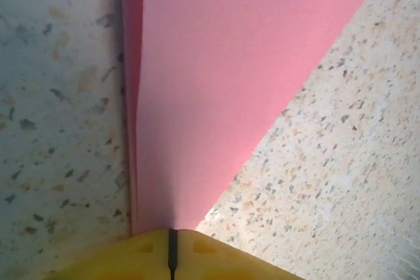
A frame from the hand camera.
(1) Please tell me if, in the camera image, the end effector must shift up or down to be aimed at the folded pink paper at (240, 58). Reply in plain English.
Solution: I'd say up.
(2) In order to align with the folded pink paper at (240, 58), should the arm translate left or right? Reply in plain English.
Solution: That's right.
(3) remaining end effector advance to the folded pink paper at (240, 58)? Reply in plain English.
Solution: 0.6 inches or so.
